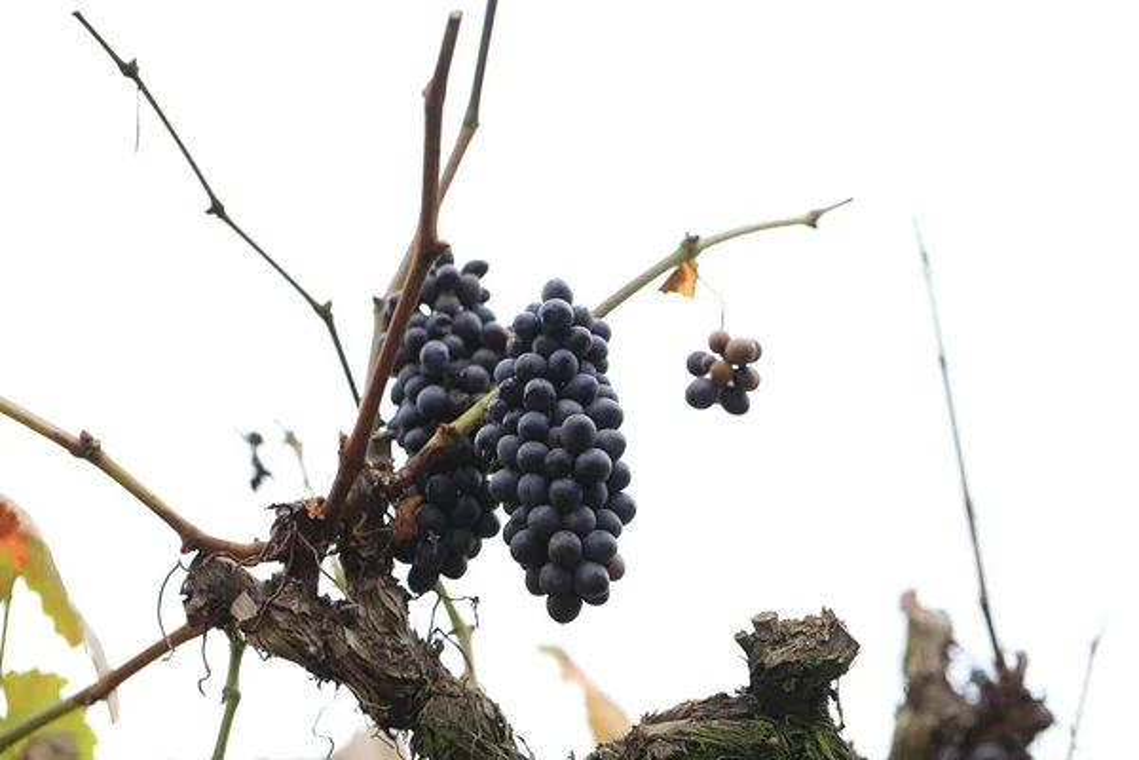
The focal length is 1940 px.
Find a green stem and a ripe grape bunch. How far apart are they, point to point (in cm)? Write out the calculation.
Green stem: at (701, 247), depth ≈ 92.5 cm
Ripe grape bunch: at (559, 455), depth ≈ 84.9 cm
Gap in the image plane ≈ 11.7 cm
Depth gap = 92.5 - 84.9 = 7.6 cm
Total distance = √(gap in the image plane² + depth gap²) = √(11.7² + 7.6²) = 14.0 cm
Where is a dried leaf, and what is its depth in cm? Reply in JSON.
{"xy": [595, 700], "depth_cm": 100.6}
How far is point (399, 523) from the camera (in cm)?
88.1
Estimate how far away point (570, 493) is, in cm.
84.4
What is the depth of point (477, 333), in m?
0.932
